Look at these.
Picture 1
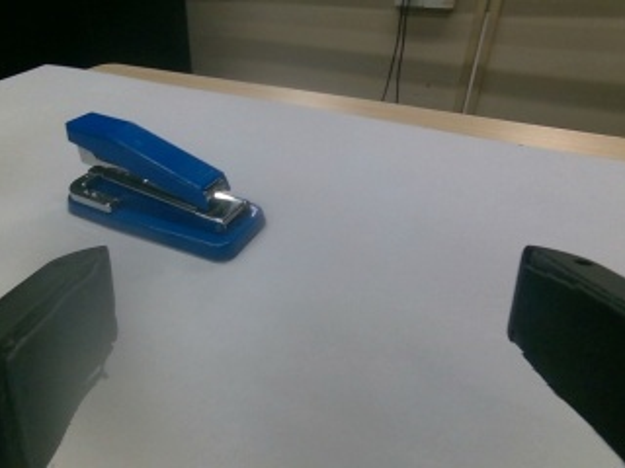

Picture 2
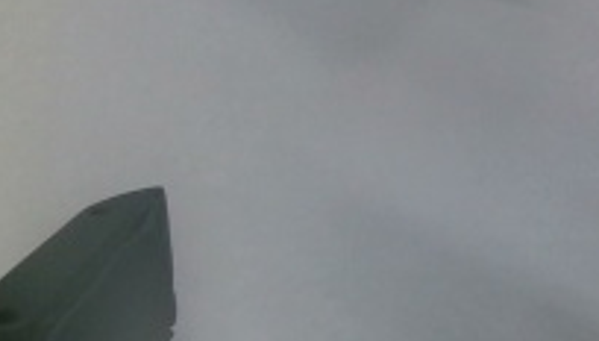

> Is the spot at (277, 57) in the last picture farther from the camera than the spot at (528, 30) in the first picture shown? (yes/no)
no
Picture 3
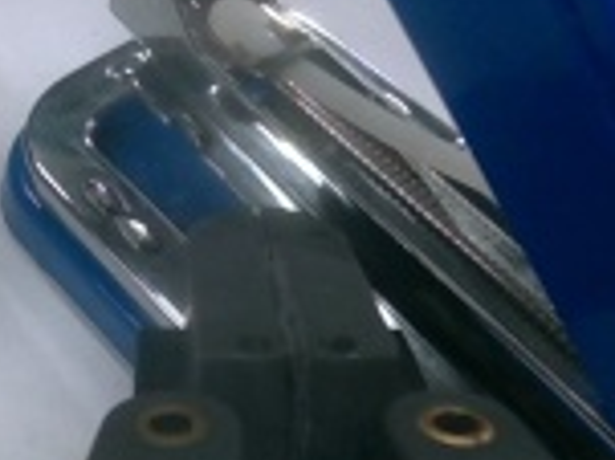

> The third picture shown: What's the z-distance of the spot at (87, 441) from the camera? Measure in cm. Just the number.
11.2
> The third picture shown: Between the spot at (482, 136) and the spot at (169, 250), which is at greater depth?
spot at (169, 250)
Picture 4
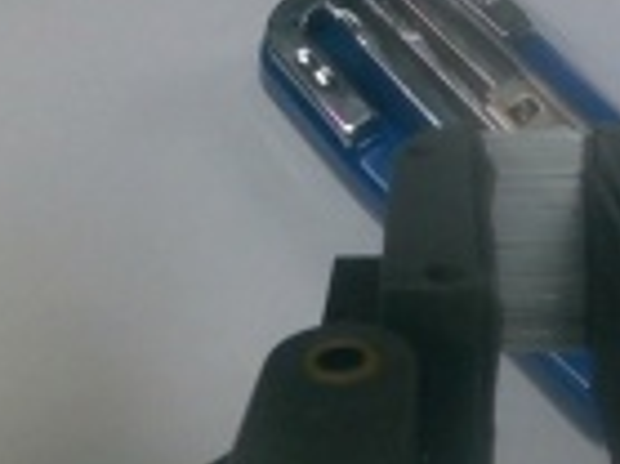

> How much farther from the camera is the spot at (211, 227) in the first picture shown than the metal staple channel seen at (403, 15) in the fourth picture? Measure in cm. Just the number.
3.2
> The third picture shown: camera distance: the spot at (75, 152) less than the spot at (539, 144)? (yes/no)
no
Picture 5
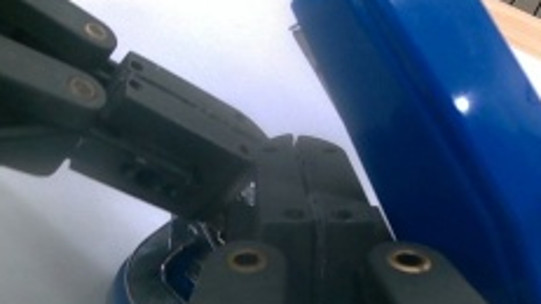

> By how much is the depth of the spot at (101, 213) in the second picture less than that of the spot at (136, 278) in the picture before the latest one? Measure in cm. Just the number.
12.9
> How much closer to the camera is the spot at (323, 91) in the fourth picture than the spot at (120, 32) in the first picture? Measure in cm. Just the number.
81.4
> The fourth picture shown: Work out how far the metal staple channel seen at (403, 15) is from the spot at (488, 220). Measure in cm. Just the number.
12.4
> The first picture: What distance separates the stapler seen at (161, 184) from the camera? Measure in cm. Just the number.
24.0
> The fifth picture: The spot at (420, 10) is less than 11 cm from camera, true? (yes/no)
yes
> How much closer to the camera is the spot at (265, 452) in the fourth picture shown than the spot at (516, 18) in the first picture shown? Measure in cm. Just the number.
119.4
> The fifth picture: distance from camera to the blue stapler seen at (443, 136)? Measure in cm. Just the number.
7.1
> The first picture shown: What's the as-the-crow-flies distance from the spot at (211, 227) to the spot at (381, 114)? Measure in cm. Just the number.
28.8
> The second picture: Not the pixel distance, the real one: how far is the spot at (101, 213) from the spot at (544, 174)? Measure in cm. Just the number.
10.2
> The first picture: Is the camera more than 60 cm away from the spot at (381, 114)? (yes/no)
no
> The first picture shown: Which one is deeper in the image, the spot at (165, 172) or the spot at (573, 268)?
spot at (165, 172)
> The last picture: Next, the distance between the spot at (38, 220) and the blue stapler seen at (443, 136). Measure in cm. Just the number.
12.2
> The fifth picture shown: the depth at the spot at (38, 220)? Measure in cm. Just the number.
14.7
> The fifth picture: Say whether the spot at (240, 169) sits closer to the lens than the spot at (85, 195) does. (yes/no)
yes
